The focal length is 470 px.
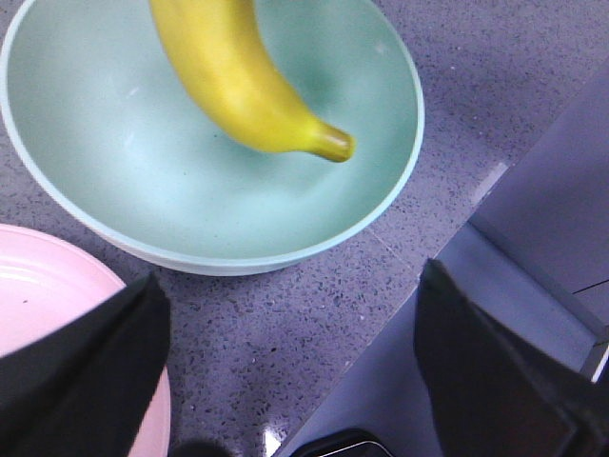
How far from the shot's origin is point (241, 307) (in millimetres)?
268

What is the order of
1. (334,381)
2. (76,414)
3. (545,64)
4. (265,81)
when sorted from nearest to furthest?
1. (76,414)
2. (265,81)
3. (334,381)
4. (545,64)

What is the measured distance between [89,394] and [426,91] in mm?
350

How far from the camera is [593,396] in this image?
7.0cm

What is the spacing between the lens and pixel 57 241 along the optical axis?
0.774 ft

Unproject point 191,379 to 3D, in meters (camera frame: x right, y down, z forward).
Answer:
(-0.060, 0.090, 0.246)

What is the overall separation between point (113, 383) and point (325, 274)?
209mm

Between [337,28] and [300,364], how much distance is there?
0.196 metres

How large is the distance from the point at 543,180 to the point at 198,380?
84.8cm

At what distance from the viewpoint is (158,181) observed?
0.274 metres

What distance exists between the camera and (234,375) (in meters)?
0.252

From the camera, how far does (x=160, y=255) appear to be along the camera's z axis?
17.4cm

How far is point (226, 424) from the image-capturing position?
241 millimetres

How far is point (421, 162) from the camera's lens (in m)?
0.344

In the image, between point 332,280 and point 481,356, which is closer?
point 481,356

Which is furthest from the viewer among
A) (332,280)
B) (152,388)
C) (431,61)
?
(431,61)

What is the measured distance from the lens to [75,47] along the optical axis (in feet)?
0.796

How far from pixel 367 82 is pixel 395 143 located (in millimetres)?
49

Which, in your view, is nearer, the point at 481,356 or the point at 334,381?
the point at 481,356

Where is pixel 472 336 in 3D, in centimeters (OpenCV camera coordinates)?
(3.3, 2.5, 9.2)

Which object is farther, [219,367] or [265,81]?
[219,367]

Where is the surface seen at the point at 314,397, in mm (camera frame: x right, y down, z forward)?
(5, 104, 256)

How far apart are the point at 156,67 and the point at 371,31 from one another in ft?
0.435
